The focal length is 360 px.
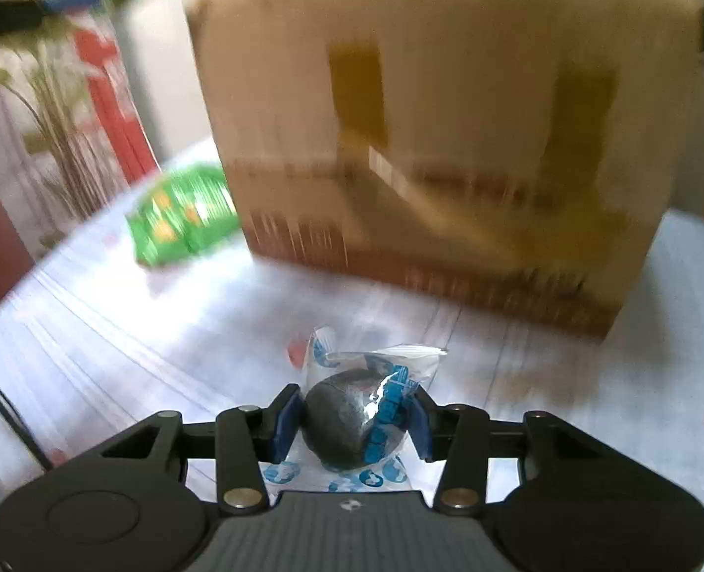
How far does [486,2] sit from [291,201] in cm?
17.3

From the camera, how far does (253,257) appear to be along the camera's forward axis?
12.46 inches

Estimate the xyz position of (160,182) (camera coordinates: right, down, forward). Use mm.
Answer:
(-185, -102, 316)

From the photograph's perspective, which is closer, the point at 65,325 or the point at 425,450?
the point at 425,450

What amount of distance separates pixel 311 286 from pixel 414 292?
78 millimetres

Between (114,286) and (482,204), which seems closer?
(482,204)

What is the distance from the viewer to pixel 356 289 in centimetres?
27.1

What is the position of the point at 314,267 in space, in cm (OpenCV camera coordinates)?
(-2.8, -1.4, 28.2)

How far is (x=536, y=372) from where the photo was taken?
199mm

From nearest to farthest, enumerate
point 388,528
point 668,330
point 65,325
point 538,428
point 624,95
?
point 388,528
point 538,428
point 624,95
point 668,330
point 65,325

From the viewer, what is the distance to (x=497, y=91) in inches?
5.61

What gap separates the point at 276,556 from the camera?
41 millimetres

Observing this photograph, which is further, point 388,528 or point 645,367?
point 645,367

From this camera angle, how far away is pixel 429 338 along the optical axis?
0.750 feet

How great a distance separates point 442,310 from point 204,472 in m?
0.180

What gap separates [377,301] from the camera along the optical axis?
259 millimetres

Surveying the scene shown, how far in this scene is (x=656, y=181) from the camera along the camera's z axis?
5.07 inches

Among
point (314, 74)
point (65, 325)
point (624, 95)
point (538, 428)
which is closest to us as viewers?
point (538, 428)

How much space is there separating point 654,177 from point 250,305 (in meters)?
0.271

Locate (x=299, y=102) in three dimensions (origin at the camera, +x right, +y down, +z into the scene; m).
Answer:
(-0.029, -0.103, 0.190)

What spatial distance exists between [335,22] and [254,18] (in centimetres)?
5.1

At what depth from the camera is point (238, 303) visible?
274mm

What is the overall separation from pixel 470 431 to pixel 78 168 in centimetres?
79.9
